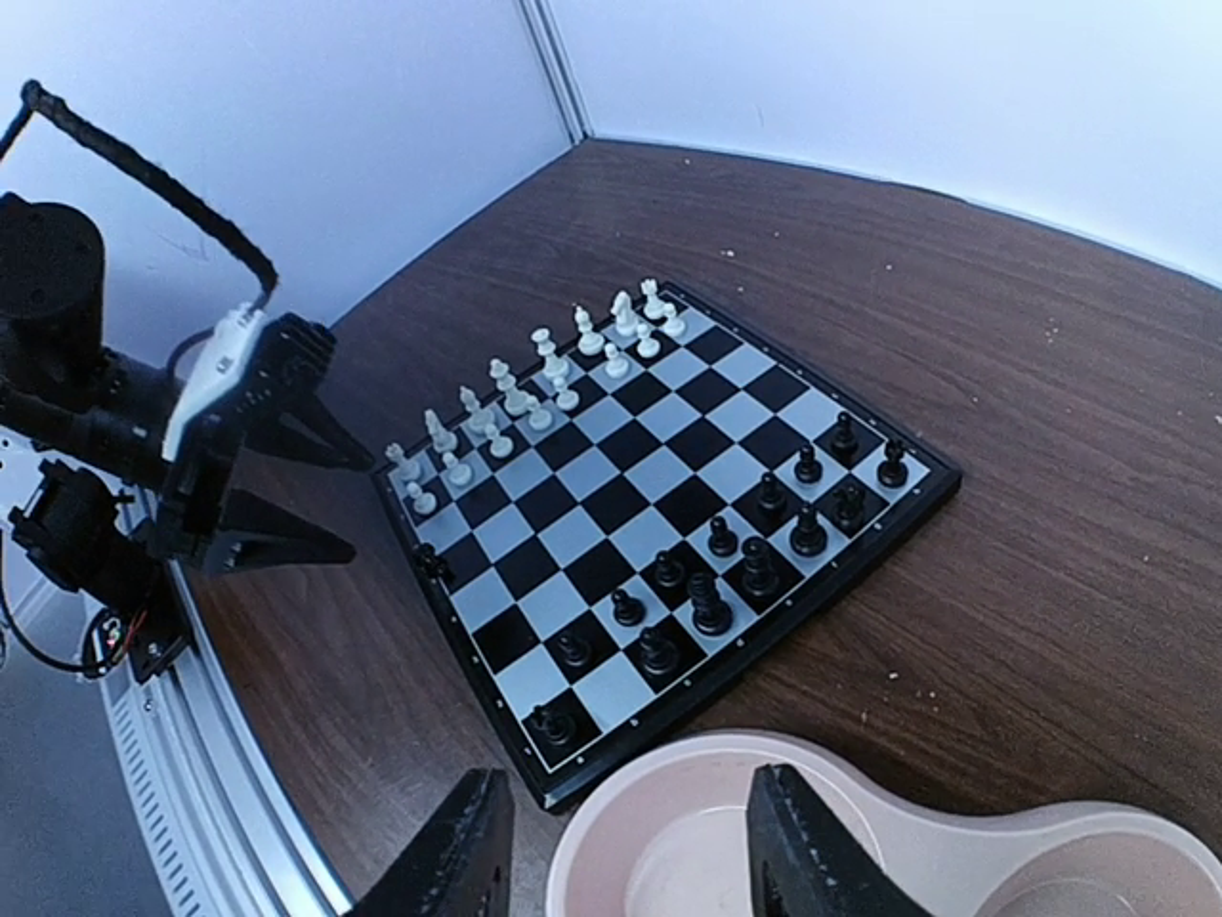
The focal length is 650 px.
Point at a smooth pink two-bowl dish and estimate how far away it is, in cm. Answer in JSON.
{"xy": [655, 845], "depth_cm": 24.8}
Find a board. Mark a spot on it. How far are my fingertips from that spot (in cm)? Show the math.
Where the fingertips would meet: pixel (631, 801), depth ≈ 9.2 cm
Board: pixel (524, 553), depth ≈ 37.1 cm
Ahead = object depth - fingertip depth = 37.1 - 9.2 = 27.9 cm
Right of the fingertips ≈ -5.8 cm
Down from the fingertips ≈ 0.3 cm
Distance = √(ahead² + right² + down²) = √(27.9² + (-5.8)² + 0.3²) = 28.5 cm
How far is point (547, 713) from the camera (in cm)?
28.2
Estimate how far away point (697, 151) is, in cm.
69.5
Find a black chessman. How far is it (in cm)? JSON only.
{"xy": [711, 612], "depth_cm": 29.6}
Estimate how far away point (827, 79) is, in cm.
54.8
